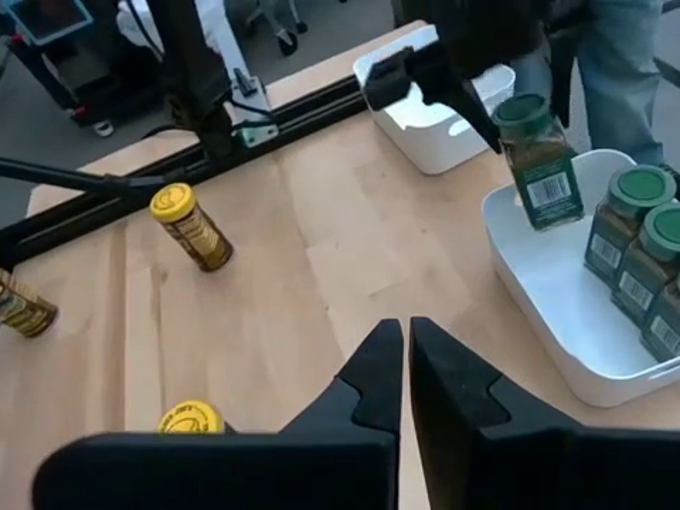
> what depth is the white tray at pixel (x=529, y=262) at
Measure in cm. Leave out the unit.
45.3
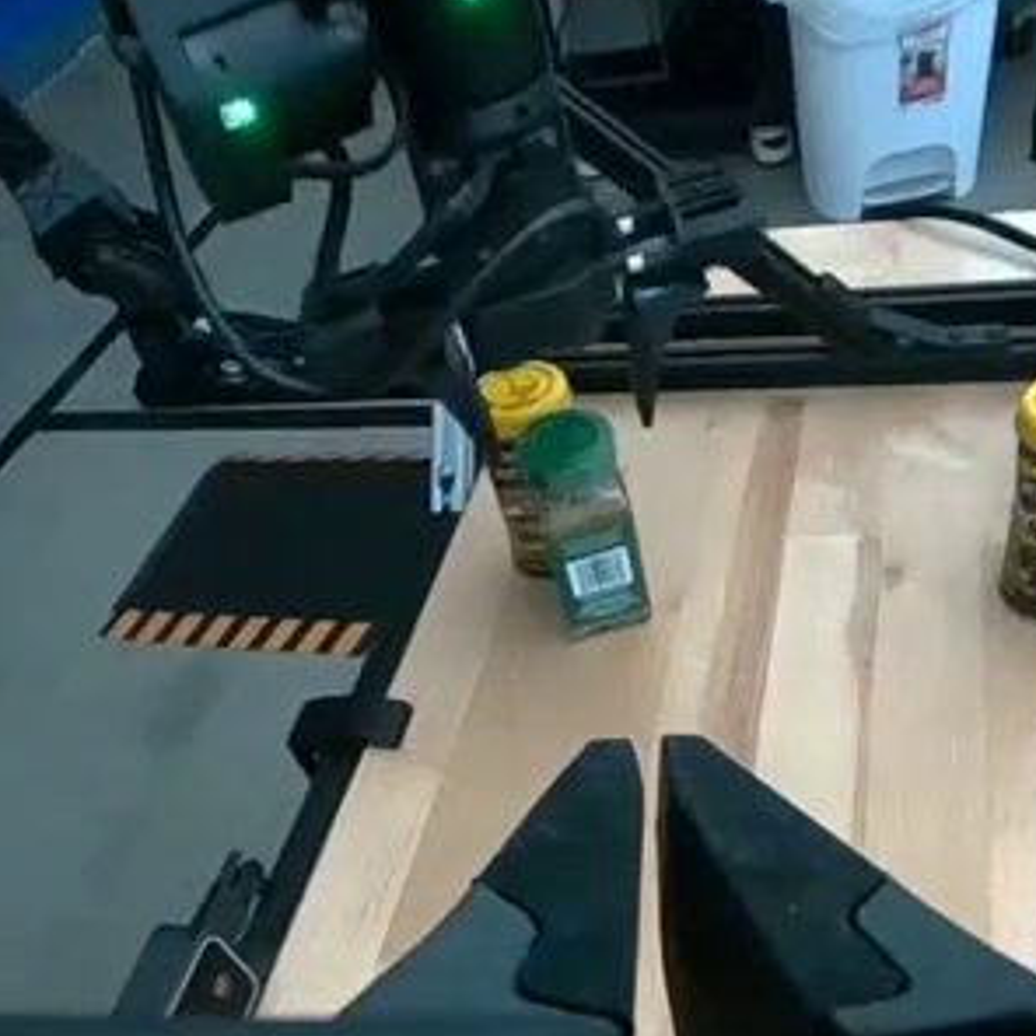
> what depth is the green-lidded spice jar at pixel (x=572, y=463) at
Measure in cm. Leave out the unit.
49.2
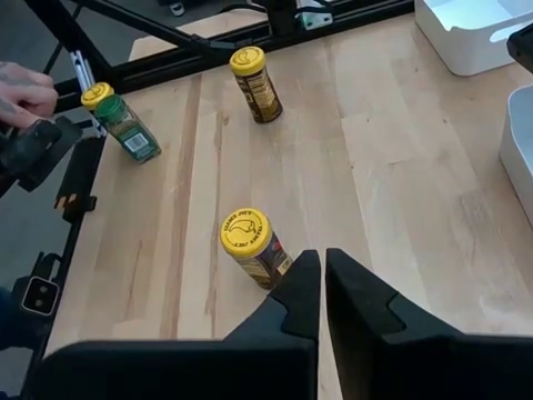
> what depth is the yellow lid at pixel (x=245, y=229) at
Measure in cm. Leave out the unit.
34.1
